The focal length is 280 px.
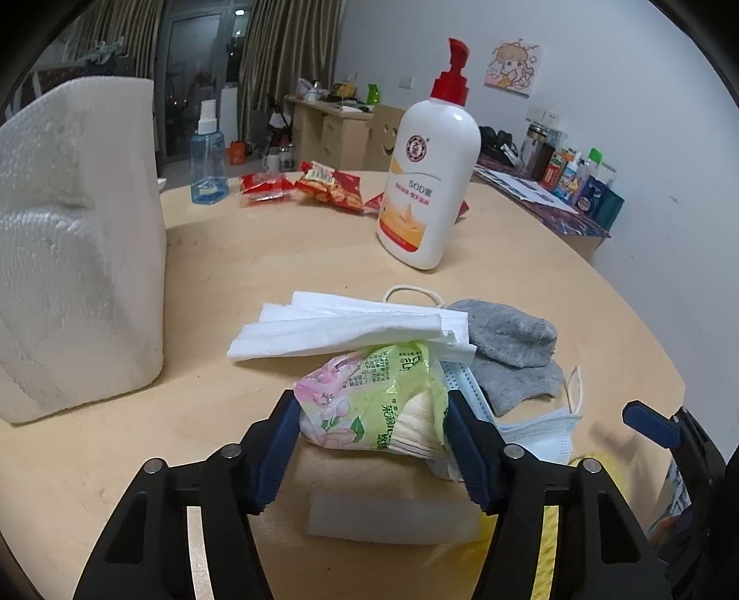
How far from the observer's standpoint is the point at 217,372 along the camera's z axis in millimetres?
146

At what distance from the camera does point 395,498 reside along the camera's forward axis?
0.117 metres

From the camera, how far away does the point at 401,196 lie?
219 mm

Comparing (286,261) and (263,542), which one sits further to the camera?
(286,261)

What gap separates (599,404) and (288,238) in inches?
12.62

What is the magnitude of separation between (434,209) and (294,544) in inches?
9.09

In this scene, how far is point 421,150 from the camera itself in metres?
0.183

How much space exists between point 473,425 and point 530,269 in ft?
0.949

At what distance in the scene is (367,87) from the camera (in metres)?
1.880

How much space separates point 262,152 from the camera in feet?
8.076

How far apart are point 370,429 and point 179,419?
0.105m

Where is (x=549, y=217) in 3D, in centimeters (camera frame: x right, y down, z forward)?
(40.1, -23.3, 51.8)

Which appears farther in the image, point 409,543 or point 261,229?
point 261,229

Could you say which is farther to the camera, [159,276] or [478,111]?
[478,111]

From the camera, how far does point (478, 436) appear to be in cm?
8.3

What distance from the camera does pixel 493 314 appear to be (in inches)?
7.06

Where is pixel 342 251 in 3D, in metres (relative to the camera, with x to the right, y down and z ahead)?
(-0.026, -0.063, 0.249)
